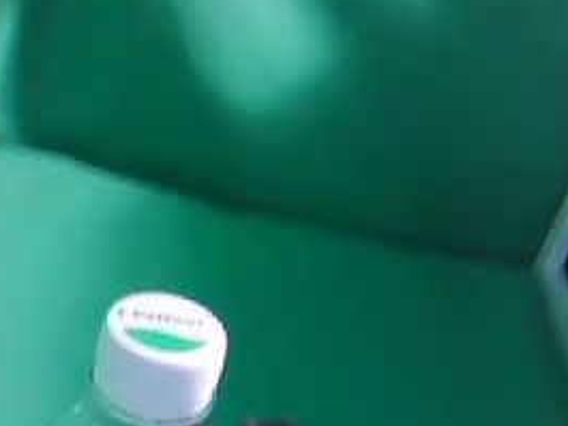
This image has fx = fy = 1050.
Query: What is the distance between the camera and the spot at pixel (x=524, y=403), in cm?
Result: 61.4 centimeters
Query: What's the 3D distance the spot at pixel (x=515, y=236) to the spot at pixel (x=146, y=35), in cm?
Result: 30.0 centimeters
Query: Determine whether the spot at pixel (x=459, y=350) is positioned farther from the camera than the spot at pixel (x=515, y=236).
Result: nope
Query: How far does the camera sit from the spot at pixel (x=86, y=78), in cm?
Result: 70.0 centimeters
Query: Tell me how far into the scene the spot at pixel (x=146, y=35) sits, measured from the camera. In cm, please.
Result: 68.4 centimeters
